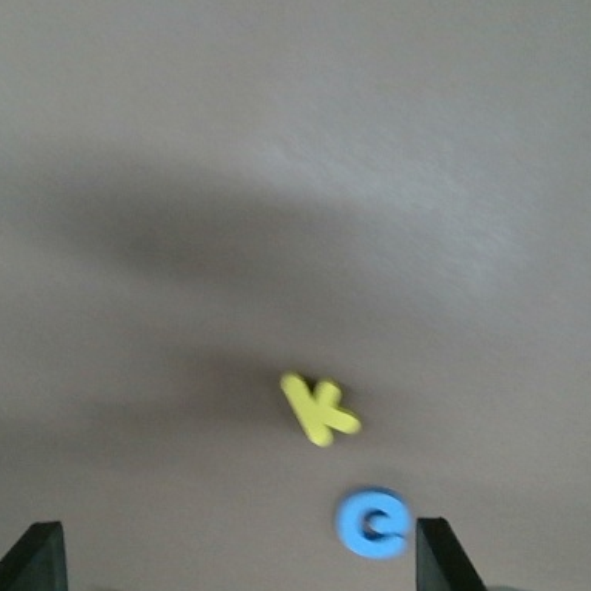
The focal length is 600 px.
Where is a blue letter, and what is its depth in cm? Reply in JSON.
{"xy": [371, 525], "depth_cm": 26.6}
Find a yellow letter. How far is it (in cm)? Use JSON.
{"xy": [320, 408], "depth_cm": 25.7}
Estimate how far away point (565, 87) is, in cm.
23.5
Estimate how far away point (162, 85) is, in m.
0.24
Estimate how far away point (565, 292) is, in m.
0.25
